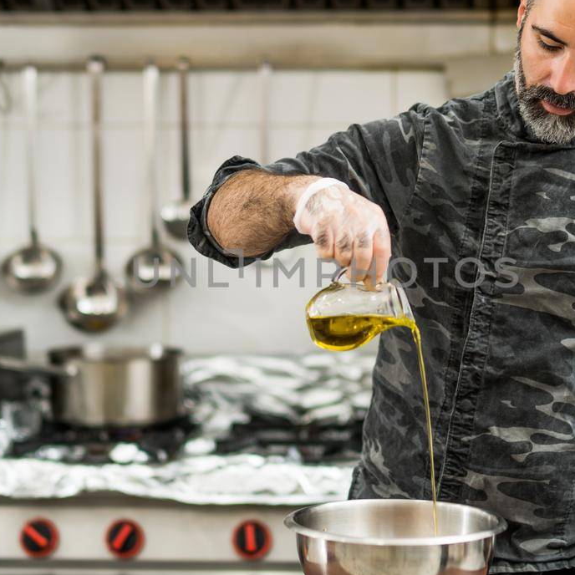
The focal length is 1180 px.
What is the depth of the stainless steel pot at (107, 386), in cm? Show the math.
Edges: (51, 386), (182, 386)
True size: about 30.1 cm
Apparent size = 182 - 51 = 131 px
Depth = focal length * true size / apparent size = 1180 * 30.1 / 131 = 271.1 cm
